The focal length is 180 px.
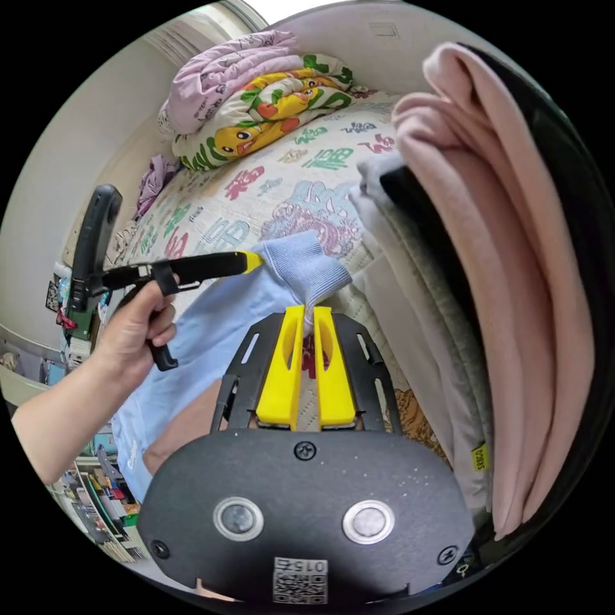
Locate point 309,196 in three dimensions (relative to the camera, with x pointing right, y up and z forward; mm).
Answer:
(1, 184, 253)

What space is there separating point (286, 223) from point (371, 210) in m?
0.161

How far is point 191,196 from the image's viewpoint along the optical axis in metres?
0.488

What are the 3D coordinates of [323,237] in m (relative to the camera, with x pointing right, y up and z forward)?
(0.018, 0.097, 0.220)

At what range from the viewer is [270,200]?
287 millimetres

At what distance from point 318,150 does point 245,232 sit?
249 mm

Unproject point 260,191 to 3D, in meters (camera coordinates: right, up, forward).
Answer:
(-0.098, 0.245, 0.310)

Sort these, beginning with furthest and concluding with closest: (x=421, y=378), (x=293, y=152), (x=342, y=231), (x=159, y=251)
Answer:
(x=159, y=251) > (x=293, y=152) > (x=342, y=231) > (x=421, y=378)

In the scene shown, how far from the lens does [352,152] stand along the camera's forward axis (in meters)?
0.260

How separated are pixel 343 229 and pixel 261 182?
0.254 metres

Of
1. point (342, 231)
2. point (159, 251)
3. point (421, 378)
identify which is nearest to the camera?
point (421, 378)

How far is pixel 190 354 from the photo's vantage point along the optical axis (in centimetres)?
24.0

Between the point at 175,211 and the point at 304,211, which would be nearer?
the point at 304,211

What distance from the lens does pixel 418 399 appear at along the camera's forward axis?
13.9 cm

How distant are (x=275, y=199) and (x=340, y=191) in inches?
4.72

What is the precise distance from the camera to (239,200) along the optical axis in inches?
12.98

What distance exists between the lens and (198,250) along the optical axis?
33.0 centimetres

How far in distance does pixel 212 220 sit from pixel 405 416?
487mm

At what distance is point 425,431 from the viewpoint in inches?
5.04

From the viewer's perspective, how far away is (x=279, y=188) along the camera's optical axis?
11.42 inches

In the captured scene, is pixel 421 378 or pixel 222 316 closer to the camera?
pixel 421 378

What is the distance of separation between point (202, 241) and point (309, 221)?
255 mm
